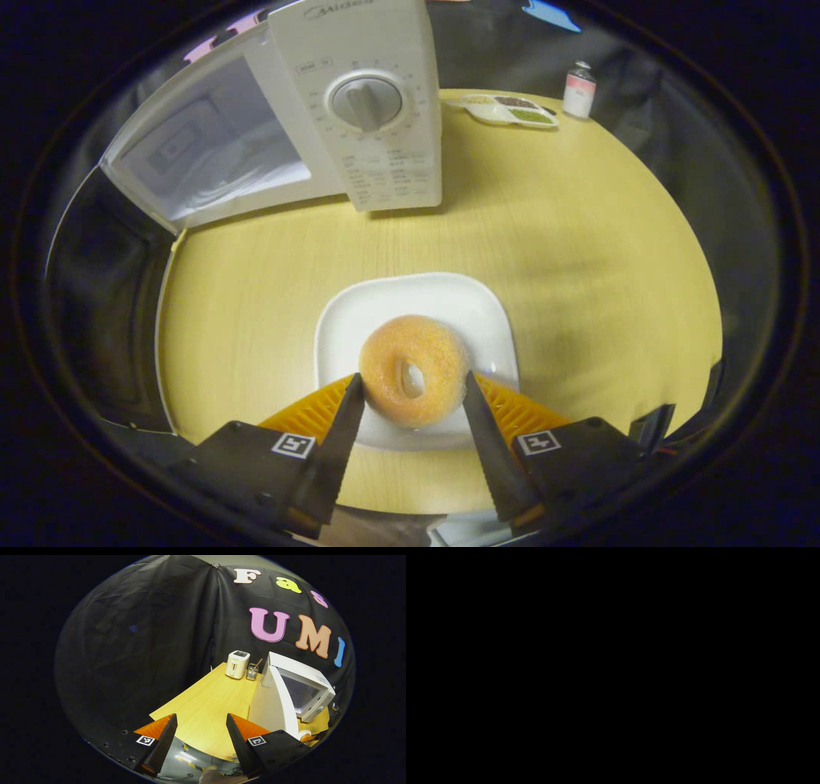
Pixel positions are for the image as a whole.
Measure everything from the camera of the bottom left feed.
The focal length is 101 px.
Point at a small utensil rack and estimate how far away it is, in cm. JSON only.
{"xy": [253, 670], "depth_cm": 66.5}
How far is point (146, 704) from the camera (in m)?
0.500
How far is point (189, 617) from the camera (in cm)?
55.5
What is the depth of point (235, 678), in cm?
66.4
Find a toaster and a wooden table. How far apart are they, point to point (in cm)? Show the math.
Toaster: at (236, 664), depth ≈ 60.5 cm
Wooden table: at (206, 705), depth ≈ 42.5 cm
Gap in the image plane ≈ 29.2 cm
Depth gap = 60.5 - 42.5 = 18.0 cm
Total distance = sqrt(gap in the image plane^2 + depth gap^2) = sqrt(29.2^2 + 18.0^2) = 34.3 cm
